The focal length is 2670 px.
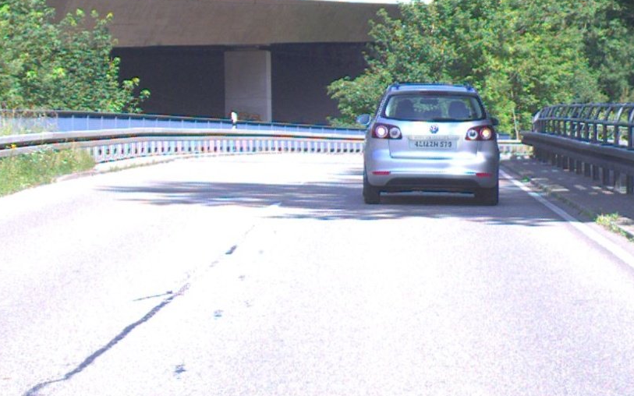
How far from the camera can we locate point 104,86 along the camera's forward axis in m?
68.6

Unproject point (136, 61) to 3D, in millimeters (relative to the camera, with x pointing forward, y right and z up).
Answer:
(72597, -4874, 3688)

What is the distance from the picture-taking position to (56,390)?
13.1 metres

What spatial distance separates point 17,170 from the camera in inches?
1476

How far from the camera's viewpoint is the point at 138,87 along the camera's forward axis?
2858 inches

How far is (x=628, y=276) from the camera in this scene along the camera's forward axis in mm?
21055

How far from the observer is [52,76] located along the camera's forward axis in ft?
183

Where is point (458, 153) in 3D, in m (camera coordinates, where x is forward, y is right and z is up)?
(32.92, 1.74, 0.53)

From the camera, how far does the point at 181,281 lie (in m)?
20.6

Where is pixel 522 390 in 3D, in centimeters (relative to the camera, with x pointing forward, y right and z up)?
(1336, 102, -95)

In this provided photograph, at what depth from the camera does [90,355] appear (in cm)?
1493

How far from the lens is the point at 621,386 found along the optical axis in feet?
44.5
